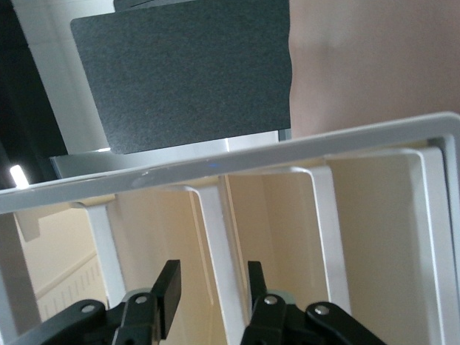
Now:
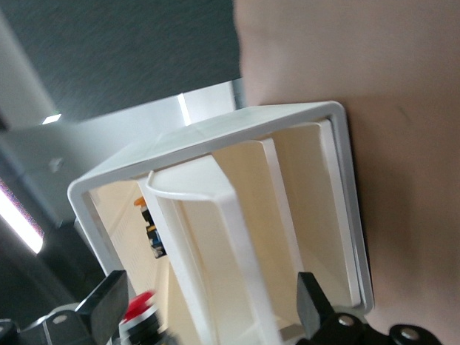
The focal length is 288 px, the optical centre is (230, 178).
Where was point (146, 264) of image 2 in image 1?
hidden
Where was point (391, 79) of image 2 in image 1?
out of view
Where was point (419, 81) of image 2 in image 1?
out of view
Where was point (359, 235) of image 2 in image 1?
out of view
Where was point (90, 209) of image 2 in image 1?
[5, 247]
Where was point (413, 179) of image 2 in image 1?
out of view
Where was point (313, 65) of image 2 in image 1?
[405, 68]
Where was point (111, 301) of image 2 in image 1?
on the gripper
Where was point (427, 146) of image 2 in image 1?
out of view
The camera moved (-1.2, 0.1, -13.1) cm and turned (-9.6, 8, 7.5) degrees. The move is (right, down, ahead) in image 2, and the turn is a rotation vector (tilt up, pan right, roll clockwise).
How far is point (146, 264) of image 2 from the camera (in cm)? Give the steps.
Match in image 1: hidden, so can't triangulate
Depth ≈ 41.1 cm
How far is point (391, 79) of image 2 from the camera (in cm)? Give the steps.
Match in image 1: out of view, so can't triangulate
Depth ≈ 23.0 cm
